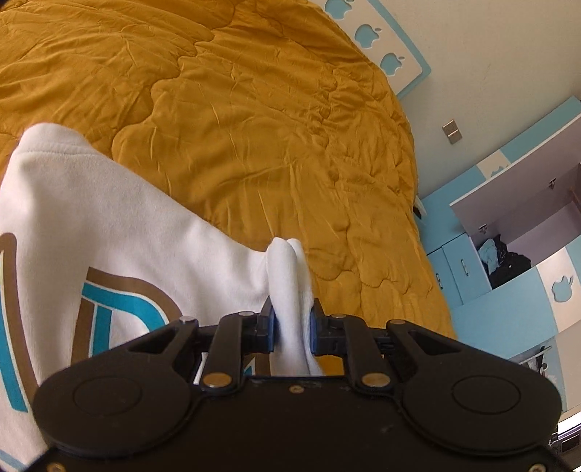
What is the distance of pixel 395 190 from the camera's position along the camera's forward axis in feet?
2.43

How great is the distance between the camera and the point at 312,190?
1.325ft

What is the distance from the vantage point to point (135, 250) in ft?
0.52

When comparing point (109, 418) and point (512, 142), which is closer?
point (109, 418)

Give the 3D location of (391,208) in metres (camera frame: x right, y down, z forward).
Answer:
(0.232, -0.068, 0.639)

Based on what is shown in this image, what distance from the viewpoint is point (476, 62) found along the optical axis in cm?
89.5

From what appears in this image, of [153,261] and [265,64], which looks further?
[265,64]

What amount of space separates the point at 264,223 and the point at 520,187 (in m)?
1.46

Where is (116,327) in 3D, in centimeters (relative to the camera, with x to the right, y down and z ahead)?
(-10.5, 5.3, 12.6)

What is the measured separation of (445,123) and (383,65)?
0.54m

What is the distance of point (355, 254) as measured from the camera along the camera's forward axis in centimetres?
39.7

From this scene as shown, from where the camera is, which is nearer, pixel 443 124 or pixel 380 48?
pixel 380 48

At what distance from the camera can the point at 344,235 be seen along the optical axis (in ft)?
1.31

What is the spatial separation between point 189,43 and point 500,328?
1.66 m

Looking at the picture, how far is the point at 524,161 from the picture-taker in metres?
0.92

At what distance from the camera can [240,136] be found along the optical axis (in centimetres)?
33.9

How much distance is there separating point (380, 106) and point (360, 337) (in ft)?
2.80

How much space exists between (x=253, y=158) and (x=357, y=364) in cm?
31.3

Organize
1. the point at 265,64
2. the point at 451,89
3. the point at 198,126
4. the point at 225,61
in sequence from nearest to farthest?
the point at 198,126, the point at 225,61, the point at 265,64, the point at 451,89

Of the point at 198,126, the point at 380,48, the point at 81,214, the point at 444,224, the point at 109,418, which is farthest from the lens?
the point at 444,224

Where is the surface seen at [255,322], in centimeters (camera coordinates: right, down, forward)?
(-1.6, 3.2, 9.7)

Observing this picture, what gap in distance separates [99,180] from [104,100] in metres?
0.12

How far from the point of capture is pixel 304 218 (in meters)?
0.35
